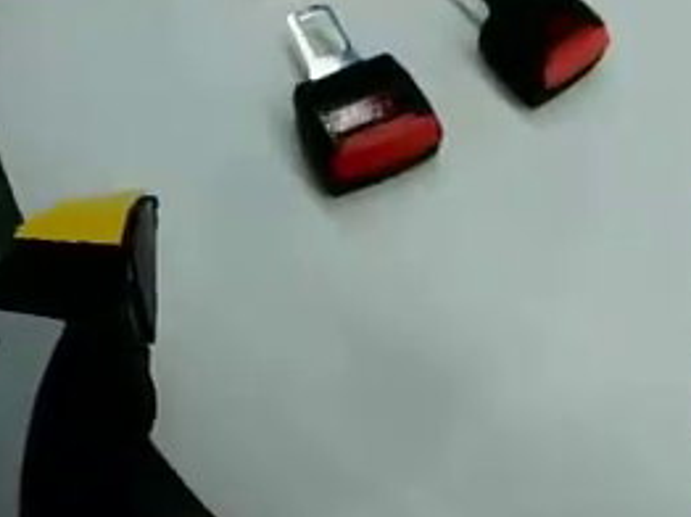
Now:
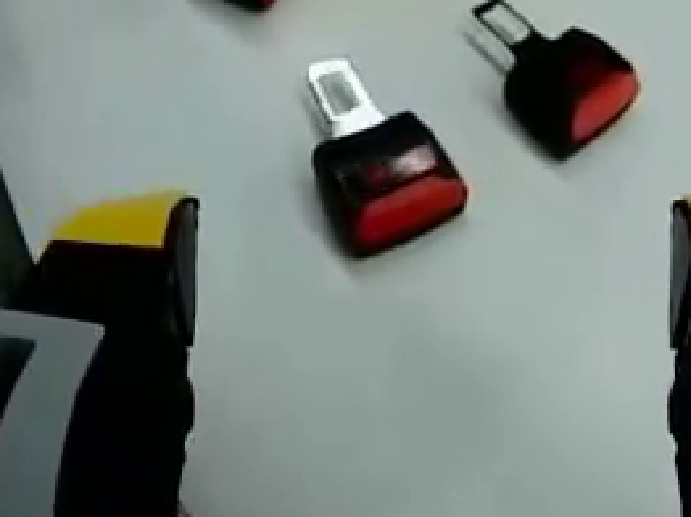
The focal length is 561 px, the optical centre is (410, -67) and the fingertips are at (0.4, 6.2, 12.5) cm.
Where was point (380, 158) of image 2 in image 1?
[359, 98]
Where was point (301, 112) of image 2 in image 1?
[282, 53]
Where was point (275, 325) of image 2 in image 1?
[249, 273]
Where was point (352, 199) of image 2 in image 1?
[330, 136]
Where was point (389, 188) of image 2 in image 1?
[366, 126]
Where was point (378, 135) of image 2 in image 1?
[357, 76]
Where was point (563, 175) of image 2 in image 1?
[534, 122]
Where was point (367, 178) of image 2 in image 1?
[346, 116]
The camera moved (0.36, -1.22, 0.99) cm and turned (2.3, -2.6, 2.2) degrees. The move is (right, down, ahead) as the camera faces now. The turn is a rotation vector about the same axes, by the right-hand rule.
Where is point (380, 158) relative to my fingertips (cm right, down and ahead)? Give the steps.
Match in image 1: (359, 98)
Lens distortion: too large to triangulate
Estimated depth ≈ 20.2 cm
Right of the camera ≈ -1.2 cm
Down from the camera ≈ 8.6 cm
From the fingertips = (right, down, depth) − fingertips = (-1.2, 8.6, 20.2) − (0.4, 6.2, 12.5) = (-1.6, 2.4, 7.7) cm
Would the fingertips close on that exact spot? no
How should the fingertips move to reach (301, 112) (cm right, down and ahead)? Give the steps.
Match in image 1: (282, 53)
Lens distortion: too large to triangulate
Estimated depth ≈ 24.6 cm
Right of the camera ≈ -5.0 cm
Down from the camera ≈ 8.2 cm
From the fingertips = (right, down, depth) − fingertips = (-5.0, 8.2, 24.6) − (0.4, 6.2, 12.5) = (-5.4, 2.0, 12.1) cm
Would the fingertips close on that exact spot? no
